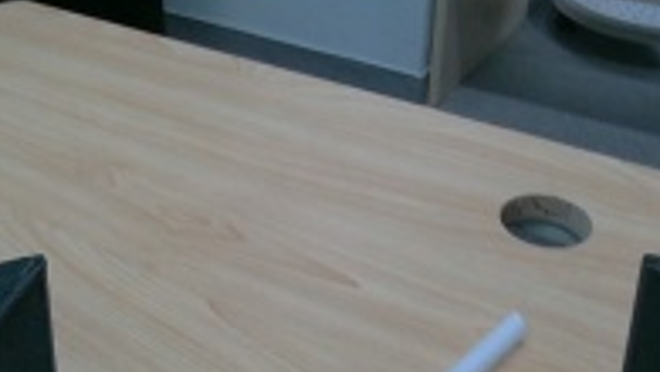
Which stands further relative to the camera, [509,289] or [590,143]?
[590,143]

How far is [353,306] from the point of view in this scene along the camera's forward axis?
0.359m

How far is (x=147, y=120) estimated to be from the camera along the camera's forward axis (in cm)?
51.0

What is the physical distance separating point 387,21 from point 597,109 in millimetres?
513

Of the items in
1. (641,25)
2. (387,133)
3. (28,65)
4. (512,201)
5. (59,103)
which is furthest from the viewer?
(641,25)

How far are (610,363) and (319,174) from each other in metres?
0.200

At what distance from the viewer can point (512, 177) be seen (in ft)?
1.484

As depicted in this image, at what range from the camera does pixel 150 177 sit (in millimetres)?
452

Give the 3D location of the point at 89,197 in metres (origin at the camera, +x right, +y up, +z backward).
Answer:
(-0.145, -0.007, -0.434)

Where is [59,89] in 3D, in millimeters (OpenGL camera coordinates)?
(-205, 73, -550)

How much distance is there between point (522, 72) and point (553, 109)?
0.621 ft

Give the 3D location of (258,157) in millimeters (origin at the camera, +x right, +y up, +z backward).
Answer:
(-46, 18, -472)

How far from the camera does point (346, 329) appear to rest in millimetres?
346

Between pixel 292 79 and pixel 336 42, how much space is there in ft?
4.043

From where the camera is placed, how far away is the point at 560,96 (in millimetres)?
1770

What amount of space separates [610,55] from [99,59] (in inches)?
64.13

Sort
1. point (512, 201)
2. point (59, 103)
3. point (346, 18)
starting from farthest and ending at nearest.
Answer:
point (346, 18) > point (59, 103) > point (512, 201)

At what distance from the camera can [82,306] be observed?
1.171 feet

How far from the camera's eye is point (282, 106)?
528 millimetres

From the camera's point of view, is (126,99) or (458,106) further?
(458,106)

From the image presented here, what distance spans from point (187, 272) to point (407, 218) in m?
0.127

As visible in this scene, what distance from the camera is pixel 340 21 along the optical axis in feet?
5.687

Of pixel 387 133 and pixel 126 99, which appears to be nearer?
pixel 387 133
